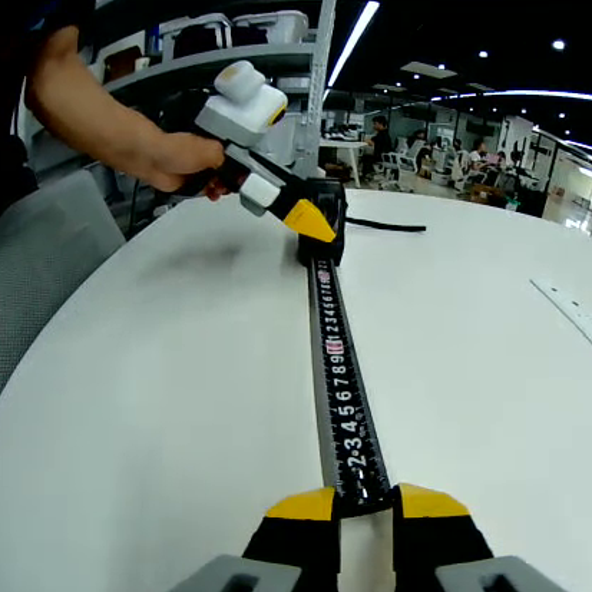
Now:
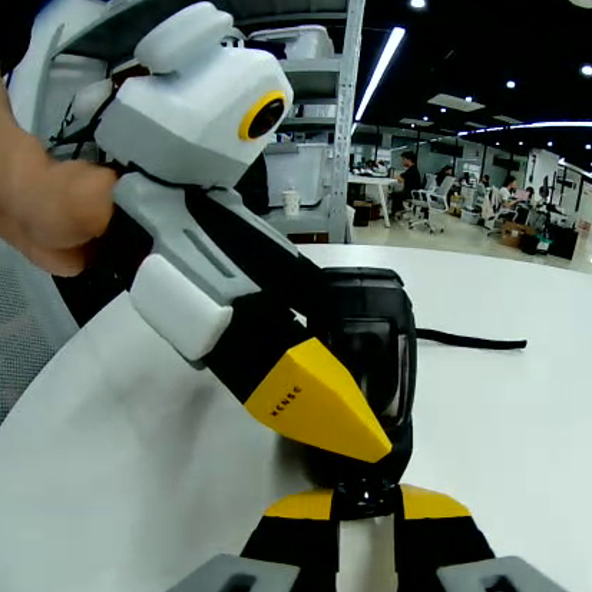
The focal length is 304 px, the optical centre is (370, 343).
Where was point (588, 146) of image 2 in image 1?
[562, 115]
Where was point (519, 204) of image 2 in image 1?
[489, 167]
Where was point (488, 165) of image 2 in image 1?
[460, 130]
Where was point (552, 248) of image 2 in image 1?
[520, 209]
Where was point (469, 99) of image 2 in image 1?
[442, 67]
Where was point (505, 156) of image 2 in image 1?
[478, 122]
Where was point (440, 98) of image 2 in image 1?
[413, 65]
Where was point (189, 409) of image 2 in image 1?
[230, 254]
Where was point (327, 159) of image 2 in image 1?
[300, 126]
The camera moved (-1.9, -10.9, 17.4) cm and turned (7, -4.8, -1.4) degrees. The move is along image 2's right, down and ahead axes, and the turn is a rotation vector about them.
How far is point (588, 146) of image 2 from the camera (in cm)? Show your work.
In image 1: (562, 115)
Lens distortion: too large to triangulate
Estimated depth ≈ 386.7 cm
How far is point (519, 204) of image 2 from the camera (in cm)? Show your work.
In image 1: (489, 167)
Lens distortion: too large to triangulate
Estimated depth ≈ 417.2 cm
